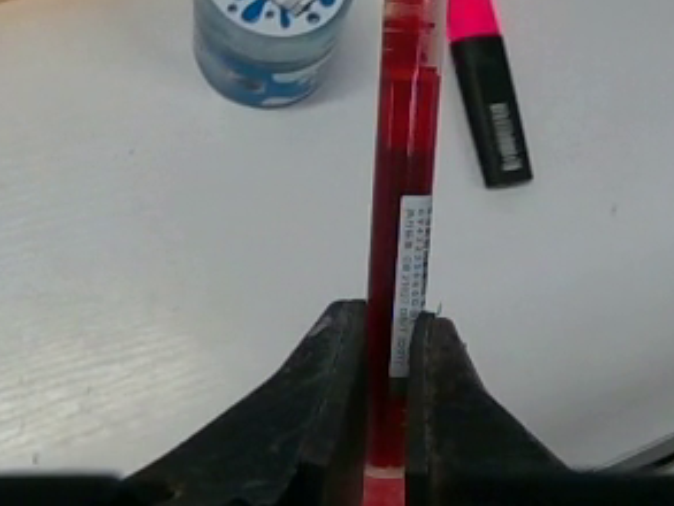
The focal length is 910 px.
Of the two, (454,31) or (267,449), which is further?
(454,31)

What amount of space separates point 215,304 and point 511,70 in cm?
18.5

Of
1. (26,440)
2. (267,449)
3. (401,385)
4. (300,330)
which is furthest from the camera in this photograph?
(300,330)

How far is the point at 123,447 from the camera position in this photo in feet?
1.232

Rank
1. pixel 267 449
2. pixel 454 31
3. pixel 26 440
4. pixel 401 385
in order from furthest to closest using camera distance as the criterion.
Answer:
1. pixel 454 31
2. pixel 26 440
3. pixel 401 385
4. pixel 267 449

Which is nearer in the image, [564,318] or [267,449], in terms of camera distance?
[267,449]

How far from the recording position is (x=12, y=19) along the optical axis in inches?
16.04

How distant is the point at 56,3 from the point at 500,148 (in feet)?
0.690

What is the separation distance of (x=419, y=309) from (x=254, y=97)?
27.8 cm

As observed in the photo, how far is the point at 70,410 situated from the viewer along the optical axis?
1.232 ft

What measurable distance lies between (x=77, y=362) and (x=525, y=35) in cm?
26.1

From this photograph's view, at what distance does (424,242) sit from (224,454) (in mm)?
63

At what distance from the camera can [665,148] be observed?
0.445m

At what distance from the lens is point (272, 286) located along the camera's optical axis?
399 millimetres

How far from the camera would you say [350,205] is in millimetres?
413

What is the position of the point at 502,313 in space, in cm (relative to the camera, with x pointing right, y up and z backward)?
(7.7, -2.8, -41.2)

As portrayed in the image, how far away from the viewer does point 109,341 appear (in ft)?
1.259

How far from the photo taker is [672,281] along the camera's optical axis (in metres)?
0.430

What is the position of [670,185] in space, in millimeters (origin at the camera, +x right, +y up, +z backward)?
(168, 34, -441)

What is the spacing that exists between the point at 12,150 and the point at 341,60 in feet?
0.493

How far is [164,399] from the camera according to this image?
382 mm

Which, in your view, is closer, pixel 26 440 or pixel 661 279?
pixel 26 440

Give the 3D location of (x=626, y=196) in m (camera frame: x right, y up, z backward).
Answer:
(0.144, 0.028, -0.436)
